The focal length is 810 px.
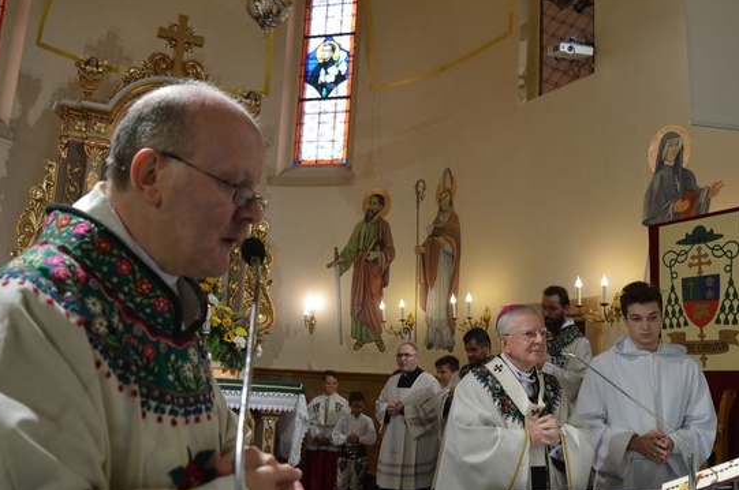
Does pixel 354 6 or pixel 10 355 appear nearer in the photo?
pixel 10 355

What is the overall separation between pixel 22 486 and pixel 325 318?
1060cm

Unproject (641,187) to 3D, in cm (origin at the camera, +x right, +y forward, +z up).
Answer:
(262, 776, 55)

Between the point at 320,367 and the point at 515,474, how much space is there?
804 centimetres

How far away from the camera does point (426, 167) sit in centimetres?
1119

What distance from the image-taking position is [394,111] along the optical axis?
12.0 m

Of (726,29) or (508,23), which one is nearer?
(726,29)

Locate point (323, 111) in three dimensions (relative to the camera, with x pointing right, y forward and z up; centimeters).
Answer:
(-75, 1304, 216)

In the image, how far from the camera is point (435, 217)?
10.9 metres

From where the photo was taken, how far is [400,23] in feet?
40.1

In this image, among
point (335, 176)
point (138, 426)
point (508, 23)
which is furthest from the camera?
point (335, 176)

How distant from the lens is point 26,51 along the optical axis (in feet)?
37.7

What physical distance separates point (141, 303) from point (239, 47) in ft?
39.2

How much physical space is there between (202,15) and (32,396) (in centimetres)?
1236

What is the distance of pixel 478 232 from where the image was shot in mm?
10091

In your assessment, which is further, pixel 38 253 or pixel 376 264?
pixel 376 264

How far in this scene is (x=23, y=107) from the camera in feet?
37.1

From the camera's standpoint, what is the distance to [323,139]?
12.9 meters

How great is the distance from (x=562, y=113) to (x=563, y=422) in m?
5.41

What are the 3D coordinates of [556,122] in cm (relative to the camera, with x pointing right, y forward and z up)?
(211, 907, 138)

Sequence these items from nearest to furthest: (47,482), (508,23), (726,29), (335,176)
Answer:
(47,482), (726,29), (508,23), (335,176)

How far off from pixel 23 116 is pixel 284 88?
157 inches

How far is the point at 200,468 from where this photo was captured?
1605mm
